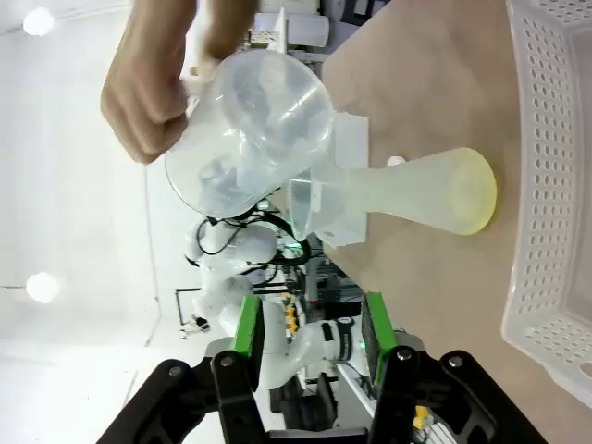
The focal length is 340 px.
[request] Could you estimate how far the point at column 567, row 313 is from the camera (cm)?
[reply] 23.1 cm
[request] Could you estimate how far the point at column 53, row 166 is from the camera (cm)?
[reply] 425.7 cm
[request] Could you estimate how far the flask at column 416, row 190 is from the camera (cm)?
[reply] 32.8 cm
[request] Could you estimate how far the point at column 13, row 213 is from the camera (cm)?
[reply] 419.8 cm
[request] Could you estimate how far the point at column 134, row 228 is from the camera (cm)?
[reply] 473.8 cm
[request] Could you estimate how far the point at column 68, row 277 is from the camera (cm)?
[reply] 462.4 cm
